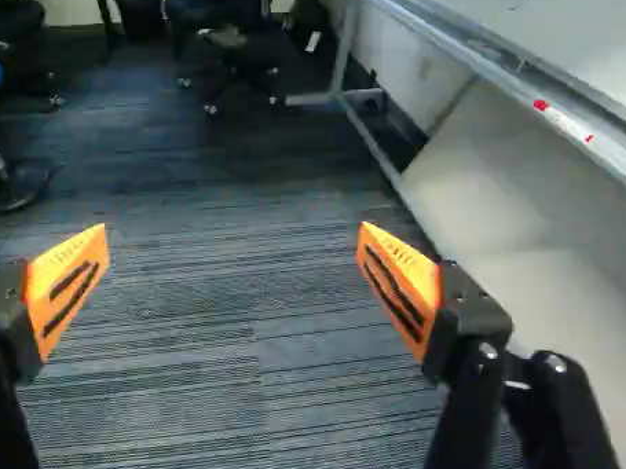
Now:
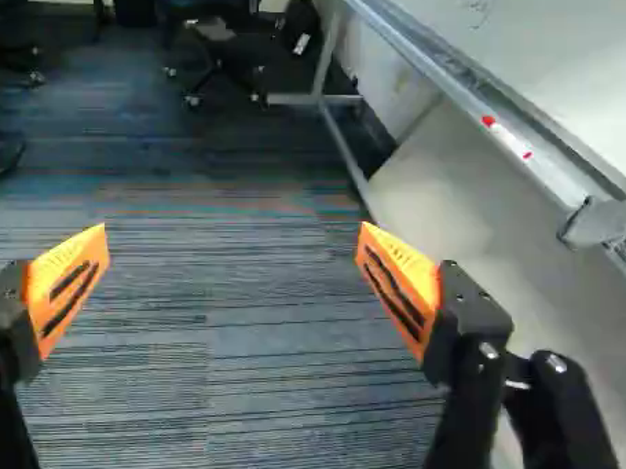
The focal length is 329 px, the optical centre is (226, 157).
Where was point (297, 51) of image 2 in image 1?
[309, 49]
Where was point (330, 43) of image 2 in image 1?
[347, 38]
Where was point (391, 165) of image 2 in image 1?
[424, 158]
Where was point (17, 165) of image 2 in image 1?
[47, 190]
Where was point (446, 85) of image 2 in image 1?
[487, 72]
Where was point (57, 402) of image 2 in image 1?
[115, 428]
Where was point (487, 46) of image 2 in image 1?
[528, 27]
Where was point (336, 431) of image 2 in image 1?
[401, 439]
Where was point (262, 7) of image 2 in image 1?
[273, 9]
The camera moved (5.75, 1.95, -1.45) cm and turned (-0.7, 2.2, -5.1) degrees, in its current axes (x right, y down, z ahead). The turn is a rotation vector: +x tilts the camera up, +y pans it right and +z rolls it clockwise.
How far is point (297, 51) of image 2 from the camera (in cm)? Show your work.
In image 1: (309, 49)
Lens distortion: small
Corrected for the turn = (309, 49) rotated by (0.7, -2.2, 5.1) degrees = (305, 53)
Parallax in x = 305 - 297 = 8 px, too small to triangulate
Depth ~ 236.9 cm
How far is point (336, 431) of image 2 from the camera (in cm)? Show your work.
In image 1: (401, 439)
Lens distortion: too large to triangulate
Depth ~ 80.8 cm
